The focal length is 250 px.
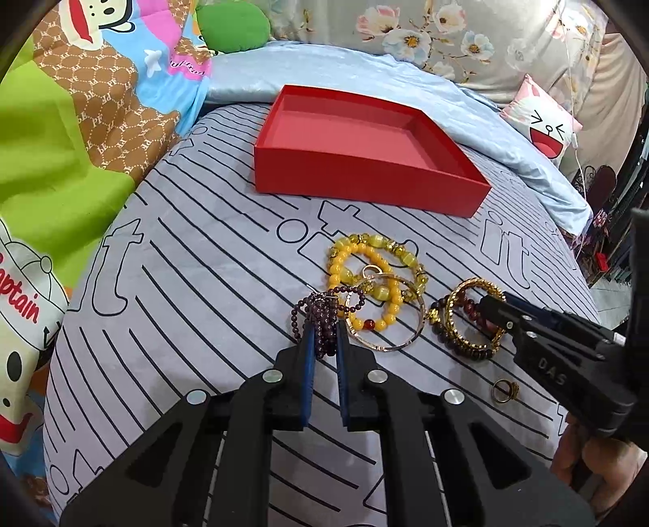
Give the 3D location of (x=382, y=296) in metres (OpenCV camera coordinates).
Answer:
(0.041, 0.024, 0.173)

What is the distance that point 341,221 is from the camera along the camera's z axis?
21.5cm

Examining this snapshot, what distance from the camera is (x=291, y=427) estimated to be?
2.37 inches

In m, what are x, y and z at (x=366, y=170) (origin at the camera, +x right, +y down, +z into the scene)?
(0.036, -0.081, 0.204)

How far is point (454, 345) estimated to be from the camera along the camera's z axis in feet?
0.53

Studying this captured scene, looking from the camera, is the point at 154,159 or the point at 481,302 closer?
the point at 481,302

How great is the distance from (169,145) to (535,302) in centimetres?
50.5

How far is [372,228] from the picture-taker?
21.7 centimetres

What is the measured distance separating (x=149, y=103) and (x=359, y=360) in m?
0.43

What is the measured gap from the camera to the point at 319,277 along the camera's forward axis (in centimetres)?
17.9

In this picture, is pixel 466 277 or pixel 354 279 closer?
pixel 354 279

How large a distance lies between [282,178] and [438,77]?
110.2 cm

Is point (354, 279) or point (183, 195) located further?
point (183, 195)

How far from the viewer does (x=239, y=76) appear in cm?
36.0

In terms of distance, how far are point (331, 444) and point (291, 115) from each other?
16.30 inches

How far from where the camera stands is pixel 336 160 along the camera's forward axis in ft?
0.64

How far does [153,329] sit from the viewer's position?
13.2cm

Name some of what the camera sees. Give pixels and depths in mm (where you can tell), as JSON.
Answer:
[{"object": "grey line-printed bedsheet", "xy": [194, 264], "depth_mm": 166}, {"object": "bunched purple bead bracelet", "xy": [323, 312]}, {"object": "thin gold bangle", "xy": [414, 327]}]
